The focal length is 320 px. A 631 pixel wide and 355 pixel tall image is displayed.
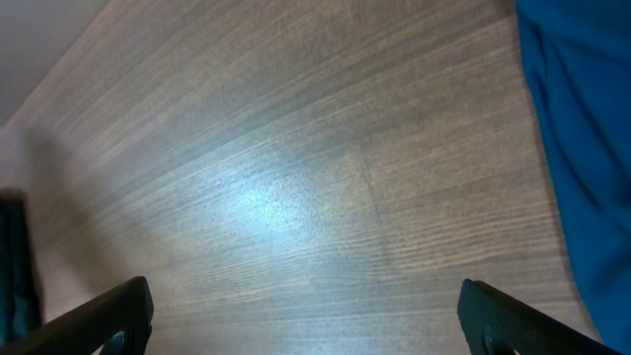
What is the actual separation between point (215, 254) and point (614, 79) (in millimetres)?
325

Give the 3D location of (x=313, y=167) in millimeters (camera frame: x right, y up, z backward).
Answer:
(1, 8, -263)

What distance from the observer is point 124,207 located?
39.9 centimetres

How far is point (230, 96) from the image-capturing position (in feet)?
0.988

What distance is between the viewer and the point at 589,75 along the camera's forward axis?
0.531ft

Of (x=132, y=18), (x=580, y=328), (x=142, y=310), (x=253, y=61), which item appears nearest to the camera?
(x=142, y=310)

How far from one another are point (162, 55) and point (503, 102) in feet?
1.083

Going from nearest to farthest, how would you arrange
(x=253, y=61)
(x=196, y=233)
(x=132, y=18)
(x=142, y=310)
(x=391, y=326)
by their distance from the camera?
(x=142, y=310)
(x=391, y=326)
(x=253, y=61)
(x=196, y=233)
(x=132, y=18)

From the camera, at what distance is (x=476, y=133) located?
203 mm

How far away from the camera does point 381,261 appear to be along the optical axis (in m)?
0.239

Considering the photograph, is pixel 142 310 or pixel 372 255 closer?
pixel 142 310

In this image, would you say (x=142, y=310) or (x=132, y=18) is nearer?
(x=142, y=310)

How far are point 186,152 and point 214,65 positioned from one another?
0.308ft

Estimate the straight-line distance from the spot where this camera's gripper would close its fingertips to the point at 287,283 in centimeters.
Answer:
19.8

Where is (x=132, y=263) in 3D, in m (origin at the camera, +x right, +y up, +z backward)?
(-0.225, -0.109, -0.398)

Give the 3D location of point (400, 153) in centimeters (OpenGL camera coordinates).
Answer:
(6.3, 1.7, -22.7)

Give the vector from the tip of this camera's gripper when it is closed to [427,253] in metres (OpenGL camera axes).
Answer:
(0.080, -0.019, -0.128)

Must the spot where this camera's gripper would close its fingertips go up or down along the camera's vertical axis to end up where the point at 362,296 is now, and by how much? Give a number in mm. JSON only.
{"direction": "down", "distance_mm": 58}

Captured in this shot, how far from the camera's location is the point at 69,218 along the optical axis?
0.472 m

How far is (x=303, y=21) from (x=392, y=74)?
90 mm

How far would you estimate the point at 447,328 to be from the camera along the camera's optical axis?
0.219 m

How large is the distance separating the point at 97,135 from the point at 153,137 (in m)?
0.119

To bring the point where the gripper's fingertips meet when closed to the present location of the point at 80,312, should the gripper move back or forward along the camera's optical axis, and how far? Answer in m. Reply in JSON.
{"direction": "back", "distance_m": 0.026}

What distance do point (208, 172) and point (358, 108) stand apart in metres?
0.168

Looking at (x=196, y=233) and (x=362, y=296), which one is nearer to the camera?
(x=362, y=296)

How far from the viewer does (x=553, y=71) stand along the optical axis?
0.173 meters

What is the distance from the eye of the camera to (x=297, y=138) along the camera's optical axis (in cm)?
26.8
